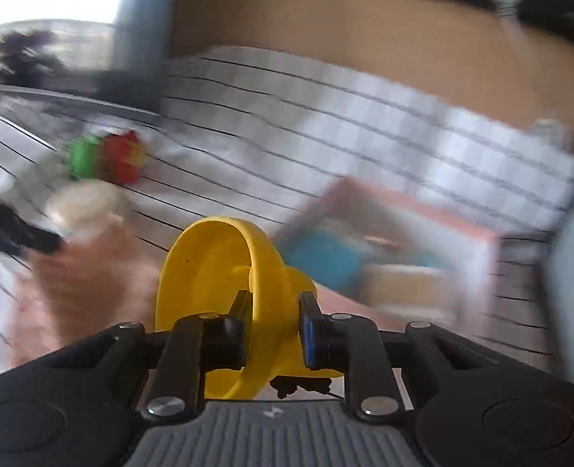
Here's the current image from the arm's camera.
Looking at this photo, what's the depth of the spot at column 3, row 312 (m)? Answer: 0.266 metres
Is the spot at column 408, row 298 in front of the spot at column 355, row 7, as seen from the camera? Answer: yes
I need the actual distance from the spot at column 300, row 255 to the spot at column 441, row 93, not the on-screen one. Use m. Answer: 0.279 metres
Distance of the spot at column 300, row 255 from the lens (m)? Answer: 0.331 metres
